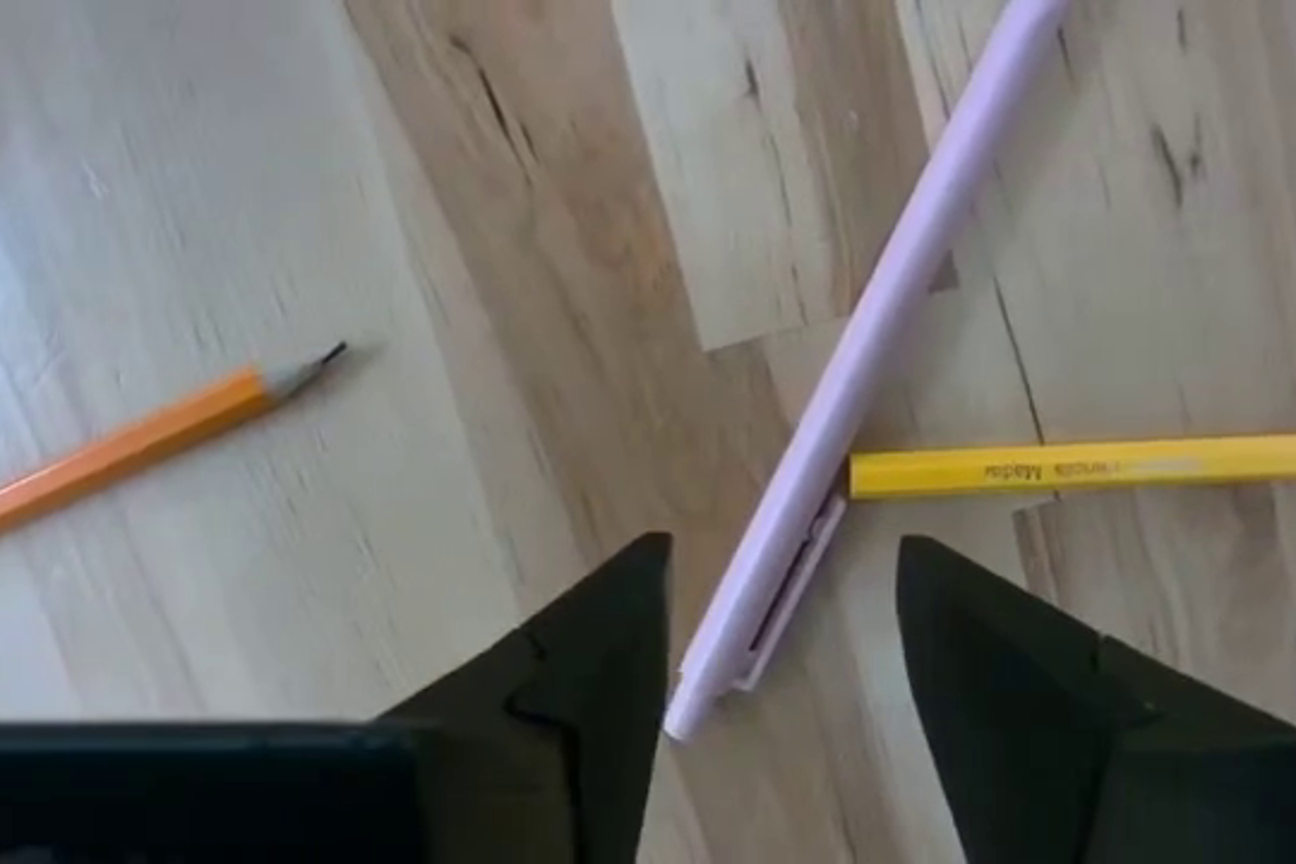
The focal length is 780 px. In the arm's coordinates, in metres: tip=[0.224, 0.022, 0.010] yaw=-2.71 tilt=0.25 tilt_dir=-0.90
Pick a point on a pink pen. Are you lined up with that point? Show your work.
Pink pen: at (783, 543)
Spot straight below the gripper: (796, 534)
Error right in the image ≈ -0.002 m
Error up in the image ≈ -0.002 m
Image right, in the arm's axes = (cos(yaw), sin(yaw)) = (cos(-2.71), sin(-2.71)) = (-0.908, -0.418)
Image up, in the arm's axes = (-sin(yaw), cos(yaw)) = (0.418, -0.908)
Move = error right * image right + error up * image up = -0.002 * (-0.908, -0.418) + (-0.002) * (0.418, -0.908) = (0.001, 0.003) m
New position = tip + move = (0.224, 0.022) + (0.001, 0.003) = (0.225, 0.025) m
Length of the move = sqrt(0.001^2 + 0.003^2) = 0.003 m
Lined up (within 0.02 m)? 0.003 < 0.02, so yes
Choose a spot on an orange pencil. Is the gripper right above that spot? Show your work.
Orange pencil: at (255, 392)
Spot straight below the gripper: (796, 534)
Error right in the image ≈ -0.094 m
Error up in the image ≈ 0.025 m
Image right, in the arm's axes = (cos(yaw), sin(yaw)) = (cos(-2.71), sin(-2.71)) = (-0.908, -0.418)
Image up, in the arm's axes = (-sin(yaw), cos(yaw)) = (0.418, -0.908)
Move = error right * image right + error up * image up = -0.094 * (-0.908, -0.418) + 0.025 * (0.418, -0.908) = (0.096, 0.017) m
New position = tip + move = (0.224, 0.022) + (0.096, 0.017) = (0.320, 0.039) m
Length of the move = sqrt(0.096^2 + 0.017^2) = 0.097 m
Lined up (within 0.02 m)? 0.097 >= 0.02, so no
